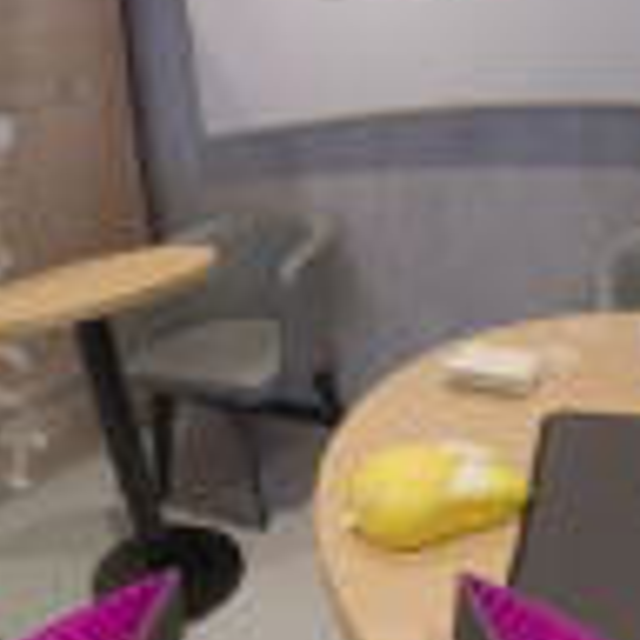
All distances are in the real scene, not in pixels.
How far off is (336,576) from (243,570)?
1269 millimetres

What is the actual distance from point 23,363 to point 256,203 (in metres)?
0.950

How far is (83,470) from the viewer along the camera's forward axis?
2.010 meters

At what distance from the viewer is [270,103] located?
1.693m

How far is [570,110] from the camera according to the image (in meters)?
1.273

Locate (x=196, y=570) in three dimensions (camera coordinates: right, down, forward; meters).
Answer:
(-0.321, 0.643, 1.394)

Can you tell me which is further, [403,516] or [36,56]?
[36,56]

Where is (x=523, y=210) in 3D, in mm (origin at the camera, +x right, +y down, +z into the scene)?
(523, -292, 1432)

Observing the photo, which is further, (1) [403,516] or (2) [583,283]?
(2) [583,283]

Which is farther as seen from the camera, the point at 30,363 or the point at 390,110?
the point at 30,363

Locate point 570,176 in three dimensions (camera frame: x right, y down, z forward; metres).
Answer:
(0.621, -0.368, 1.336)

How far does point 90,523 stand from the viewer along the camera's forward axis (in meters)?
1.685

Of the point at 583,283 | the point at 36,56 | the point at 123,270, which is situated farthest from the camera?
the point at 36,56

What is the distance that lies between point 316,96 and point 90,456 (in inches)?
60.77

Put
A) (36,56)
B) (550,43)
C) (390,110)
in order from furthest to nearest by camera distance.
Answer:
1. (36,56)
2. (390,110)
3. (550,43)

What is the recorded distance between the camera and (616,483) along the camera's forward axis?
0.288 meters

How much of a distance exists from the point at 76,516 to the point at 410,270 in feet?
4.313

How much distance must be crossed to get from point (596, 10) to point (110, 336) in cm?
133.6

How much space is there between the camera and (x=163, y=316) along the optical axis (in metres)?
1.834

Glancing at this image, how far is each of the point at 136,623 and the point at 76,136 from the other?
78.34 inches

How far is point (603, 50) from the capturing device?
1149mm

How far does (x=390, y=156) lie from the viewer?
1580 mm

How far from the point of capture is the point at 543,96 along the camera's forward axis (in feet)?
4.181
